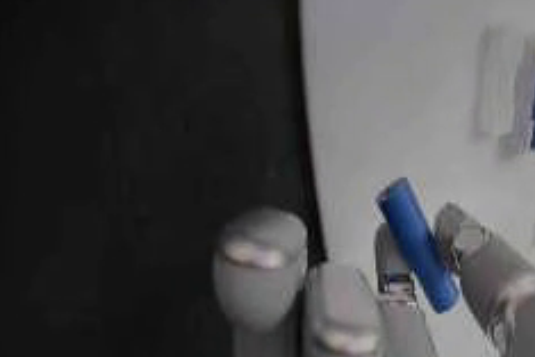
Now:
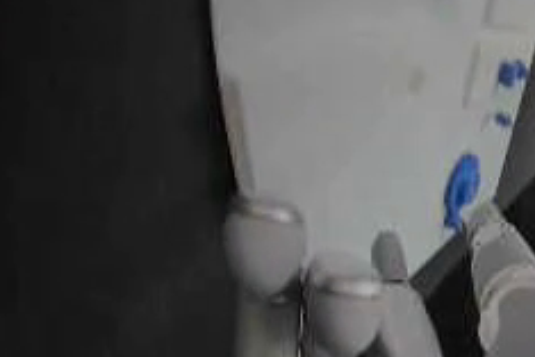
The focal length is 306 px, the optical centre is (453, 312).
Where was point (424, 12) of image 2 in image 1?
[495, 184]
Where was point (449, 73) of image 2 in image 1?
[518, 225]
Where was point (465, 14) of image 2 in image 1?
[533, 173]
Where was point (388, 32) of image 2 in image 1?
[462, 211]
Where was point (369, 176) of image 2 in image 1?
[445, 320]
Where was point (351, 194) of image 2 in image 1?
[429, 336]
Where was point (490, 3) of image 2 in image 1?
out of view
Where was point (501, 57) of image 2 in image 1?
out of view
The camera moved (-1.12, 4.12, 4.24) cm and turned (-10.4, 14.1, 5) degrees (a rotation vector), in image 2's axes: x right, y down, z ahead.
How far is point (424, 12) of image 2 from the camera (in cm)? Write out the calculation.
In image 1: (495, 184)
Lens distortion: too large to triangulate
Depth by eye ≈ 16.6 cm
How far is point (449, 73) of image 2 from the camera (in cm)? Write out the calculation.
In image 1: (518, 225)
Lens distortion: too large to triangulate
Depth by eye ≈ 22.5 cm
